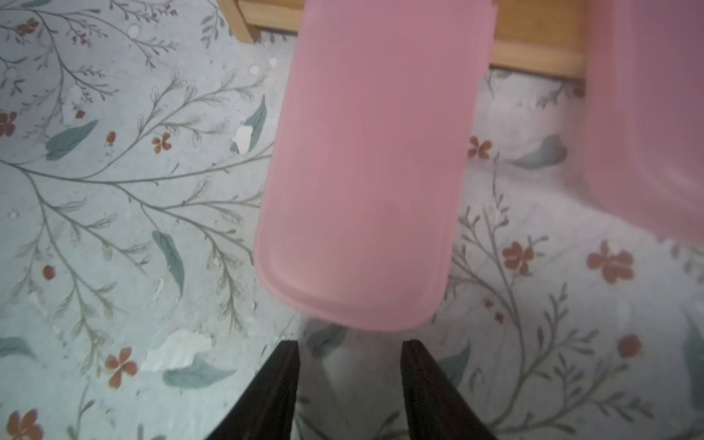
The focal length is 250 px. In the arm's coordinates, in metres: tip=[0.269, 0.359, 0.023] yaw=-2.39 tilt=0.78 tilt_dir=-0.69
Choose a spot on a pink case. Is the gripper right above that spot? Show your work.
Pink case: pixel (629, 115)
Going straight down, the gripper lands at: (352, 353)
Gap right in the picture ≈ 0.096 m
Gap up in the picture ≈ 0.077 m
Picture right, in the arm's axes = (cos(yaw), sin(yaw)) = (cos(-2.39), sin(-2.39)) = (-0.731, -0.683)
Picture up, in the arm's axes = (-sin(yaw), cos(yaw)) = (0.683, -0.731)
Move = gap right × picture right + gap up × picture up = 0.096 × (-0.731, -0.683) + 0.077 × (0.683, -0.731) = (-0.018, -0.122) m
New position = tip + move = (0.269, 0.359) + (-0.018, -0.122) = (0.251, 0.237) m
Distance to move = √((-0.018)² + (-0.122)²) = 0.123 m
Lined up (within 0.02 m)? 0.123 ≥ 0.02, so no
